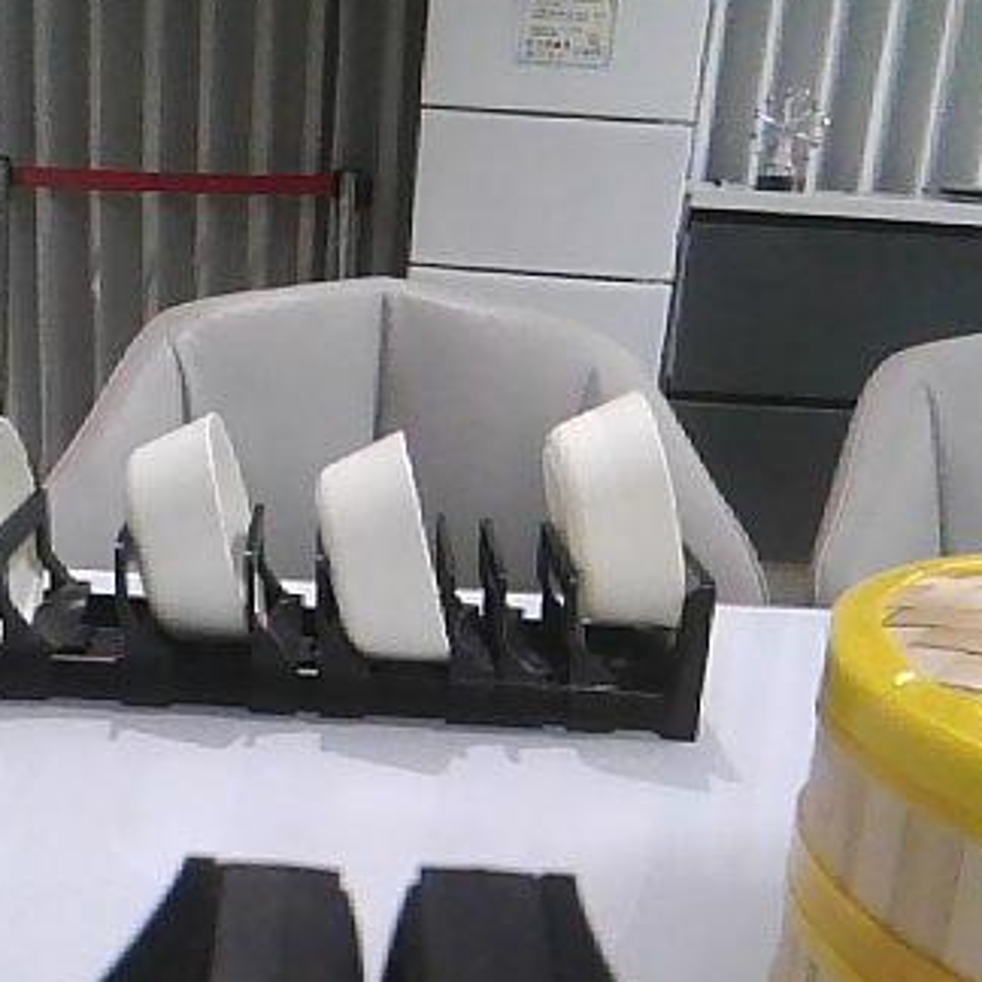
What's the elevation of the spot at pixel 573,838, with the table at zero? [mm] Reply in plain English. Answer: It's 0 millimeters up.
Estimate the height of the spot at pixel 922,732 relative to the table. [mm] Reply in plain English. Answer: Its height is 134 millimeters.
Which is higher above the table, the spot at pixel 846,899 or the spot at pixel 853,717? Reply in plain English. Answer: It's the spot at pixel 853,717.
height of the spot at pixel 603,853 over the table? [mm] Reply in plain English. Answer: It's 0 millimeters up.
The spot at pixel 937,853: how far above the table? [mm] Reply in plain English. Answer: It's 106 millimeters up.
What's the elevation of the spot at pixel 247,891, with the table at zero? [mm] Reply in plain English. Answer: Its height is 212 millimeters.
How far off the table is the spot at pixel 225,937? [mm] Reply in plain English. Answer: Its height is 211 millimeters.
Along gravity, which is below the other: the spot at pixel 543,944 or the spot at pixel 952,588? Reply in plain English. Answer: It's the spot at pixel 952,588.
